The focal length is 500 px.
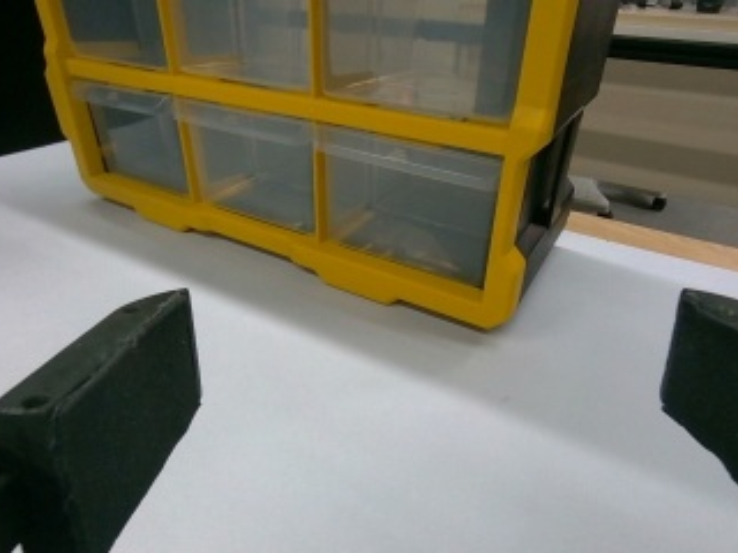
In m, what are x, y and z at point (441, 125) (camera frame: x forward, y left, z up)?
(0.253, -0.037, 0.077)

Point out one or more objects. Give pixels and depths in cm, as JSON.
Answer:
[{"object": "organizer box", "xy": [324, 150], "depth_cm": 29.4}]

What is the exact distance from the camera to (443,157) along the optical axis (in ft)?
0.847

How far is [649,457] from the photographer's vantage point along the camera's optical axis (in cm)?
21.8

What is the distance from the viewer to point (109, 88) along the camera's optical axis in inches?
15.02

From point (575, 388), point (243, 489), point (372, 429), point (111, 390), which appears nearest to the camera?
point (111, 390)

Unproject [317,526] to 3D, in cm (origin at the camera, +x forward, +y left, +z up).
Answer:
(19.2, 2.0, -9.6)

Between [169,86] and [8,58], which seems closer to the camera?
[169,86]

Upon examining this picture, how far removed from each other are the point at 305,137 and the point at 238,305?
112 mm

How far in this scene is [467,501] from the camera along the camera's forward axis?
0.201 meters

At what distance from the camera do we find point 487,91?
0.240 metres

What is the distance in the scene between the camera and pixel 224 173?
0.371 metres

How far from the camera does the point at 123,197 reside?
16.79 inches

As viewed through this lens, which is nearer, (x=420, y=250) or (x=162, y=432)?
(x=162, y=432)

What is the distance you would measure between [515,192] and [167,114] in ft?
0.823

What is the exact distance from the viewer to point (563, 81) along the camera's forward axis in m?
0.225

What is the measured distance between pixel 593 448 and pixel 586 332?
9.1cm

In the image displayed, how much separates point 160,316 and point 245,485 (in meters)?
0.147
